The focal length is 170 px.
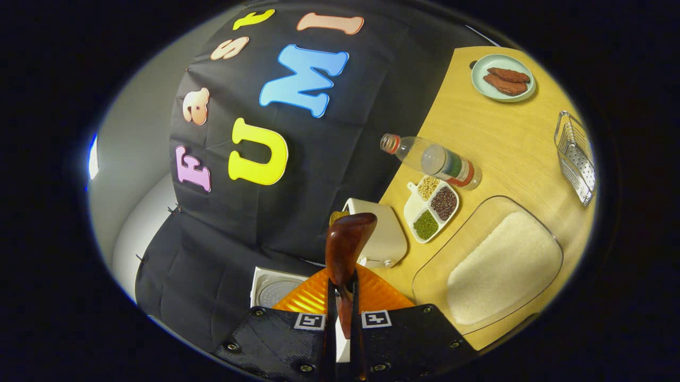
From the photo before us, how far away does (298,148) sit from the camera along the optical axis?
0.715 metres

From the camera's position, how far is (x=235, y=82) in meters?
0.522

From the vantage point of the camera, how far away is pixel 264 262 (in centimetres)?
106.7

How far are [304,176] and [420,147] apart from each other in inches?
24.67

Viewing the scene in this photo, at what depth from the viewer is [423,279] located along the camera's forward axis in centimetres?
33.8

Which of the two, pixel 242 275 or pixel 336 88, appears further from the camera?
pixel 242 275

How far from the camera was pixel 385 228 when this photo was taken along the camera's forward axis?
17.76 inches

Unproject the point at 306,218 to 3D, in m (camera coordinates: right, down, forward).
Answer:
(-0.186, 0.155, 0.916)

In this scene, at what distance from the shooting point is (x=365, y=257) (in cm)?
41.6

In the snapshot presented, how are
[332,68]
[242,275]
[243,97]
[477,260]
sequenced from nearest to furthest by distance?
[477,260], [332,68], [243,97], [242,275]

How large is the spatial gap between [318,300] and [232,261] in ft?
4.131

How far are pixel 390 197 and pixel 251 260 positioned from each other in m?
1.068

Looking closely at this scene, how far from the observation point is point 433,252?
347 mm

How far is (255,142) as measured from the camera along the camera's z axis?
695mm

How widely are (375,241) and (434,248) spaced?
151 mm

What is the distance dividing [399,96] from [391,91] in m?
0.040

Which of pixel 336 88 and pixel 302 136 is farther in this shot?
pixel 302 136

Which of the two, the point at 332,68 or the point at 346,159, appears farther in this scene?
the point at 346,159

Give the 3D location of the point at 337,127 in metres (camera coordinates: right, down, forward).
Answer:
(-0.014, -0.309, 0.654)

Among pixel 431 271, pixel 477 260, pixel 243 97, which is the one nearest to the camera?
pixel 477 260

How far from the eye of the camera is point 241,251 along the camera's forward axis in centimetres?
103.0

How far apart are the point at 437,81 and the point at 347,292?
80.4cm

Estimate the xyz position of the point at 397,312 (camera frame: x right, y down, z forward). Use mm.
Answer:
(29, 69, 64)
